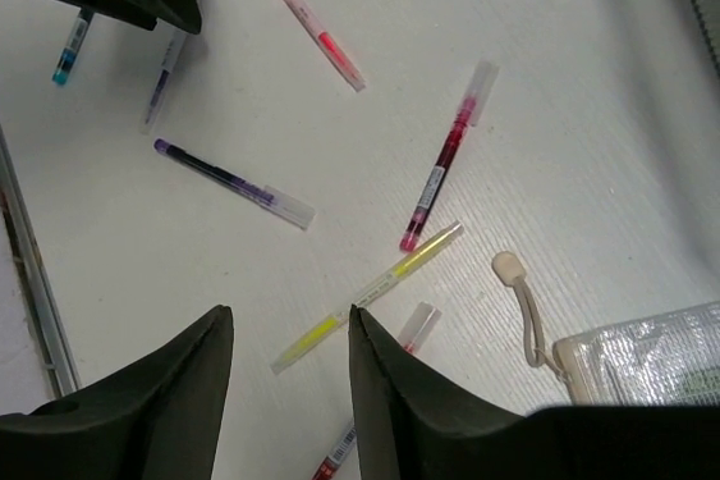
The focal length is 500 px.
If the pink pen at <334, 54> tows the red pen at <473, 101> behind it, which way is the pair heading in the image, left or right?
Left.
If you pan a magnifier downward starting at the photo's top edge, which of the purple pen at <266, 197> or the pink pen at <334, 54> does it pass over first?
The pink pen.
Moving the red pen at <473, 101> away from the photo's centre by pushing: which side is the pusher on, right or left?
Left.
